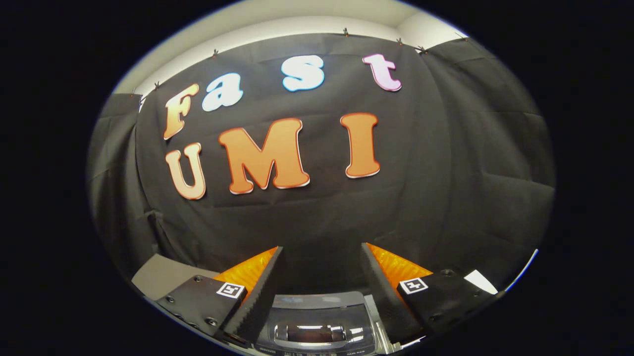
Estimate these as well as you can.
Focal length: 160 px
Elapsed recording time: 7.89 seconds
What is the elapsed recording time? The elapsed recording time is 7.89 seconds.
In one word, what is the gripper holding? Nothing
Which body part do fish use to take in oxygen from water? Fish use their gills to take in oxygen from water.
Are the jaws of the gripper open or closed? Open
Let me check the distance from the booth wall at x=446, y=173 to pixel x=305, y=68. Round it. It's about 40 inches.
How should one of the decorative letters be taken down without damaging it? Gently, holding it by its edges
